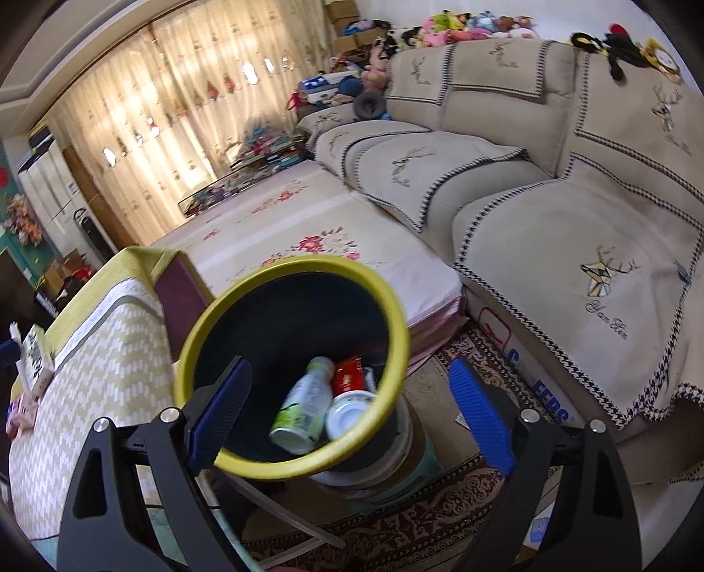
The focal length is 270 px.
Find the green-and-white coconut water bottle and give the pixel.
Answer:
[304,407]

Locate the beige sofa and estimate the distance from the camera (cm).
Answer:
[572,247], 43.4 cm

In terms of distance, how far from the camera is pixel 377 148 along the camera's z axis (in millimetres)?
1091

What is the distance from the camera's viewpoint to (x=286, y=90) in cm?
206.2

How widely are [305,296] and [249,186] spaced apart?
2195 mm

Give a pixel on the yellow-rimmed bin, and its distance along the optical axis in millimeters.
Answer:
(398, 317), 210 millimeters

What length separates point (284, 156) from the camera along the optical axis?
2.192 meters

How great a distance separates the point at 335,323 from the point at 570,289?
46.0 cm

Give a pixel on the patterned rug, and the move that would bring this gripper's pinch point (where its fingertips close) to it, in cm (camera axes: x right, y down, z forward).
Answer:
[445,506], offset (25.8, 55.9, 39.5)

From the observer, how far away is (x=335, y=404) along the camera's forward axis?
0.300 metres

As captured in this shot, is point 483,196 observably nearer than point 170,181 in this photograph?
Yes

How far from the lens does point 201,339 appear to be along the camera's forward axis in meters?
0.264

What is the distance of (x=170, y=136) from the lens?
74.87 inches

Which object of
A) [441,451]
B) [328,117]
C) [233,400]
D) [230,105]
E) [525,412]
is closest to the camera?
[525,412]

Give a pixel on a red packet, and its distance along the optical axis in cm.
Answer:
(349, 374), 35.7 cm

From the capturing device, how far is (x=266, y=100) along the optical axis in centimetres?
206.7

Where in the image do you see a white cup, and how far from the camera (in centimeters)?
(350, 414), 28.6 centimeters

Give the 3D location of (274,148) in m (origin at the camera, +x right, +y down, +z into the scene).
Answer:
(-0.680, -1.259, 2.143)

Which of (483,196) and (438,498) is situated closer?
(438,498)

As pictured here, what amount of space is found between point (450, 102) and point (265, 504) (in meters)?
1.728

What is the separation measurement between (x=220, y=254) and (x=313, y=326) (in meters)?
1.281

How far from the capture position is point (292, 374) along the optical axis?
0.370 m

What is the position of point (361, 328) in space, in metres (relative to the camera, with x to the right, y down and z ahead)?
(0.013, 0.045, 0.305)
